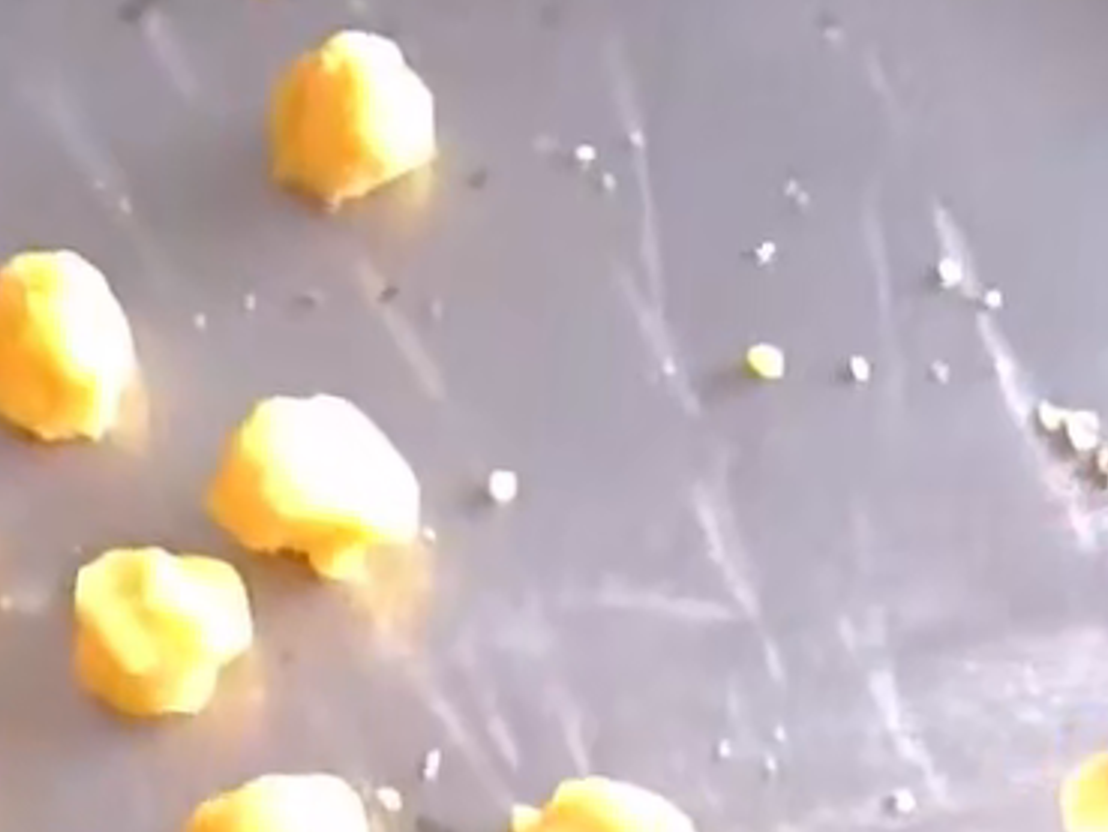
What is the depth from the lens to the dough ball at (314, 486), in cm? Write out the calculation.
Edges: (209, 488), (420, 488)
True size across the view ≈ 4.2 cm
Size in pixels = 420 - 209 = 211 px
Focal length ≈ 1920 px
Distance from the camera = focal length * true size / size in pixels = 1920 * 4.2 / 211 = 38.2 cm
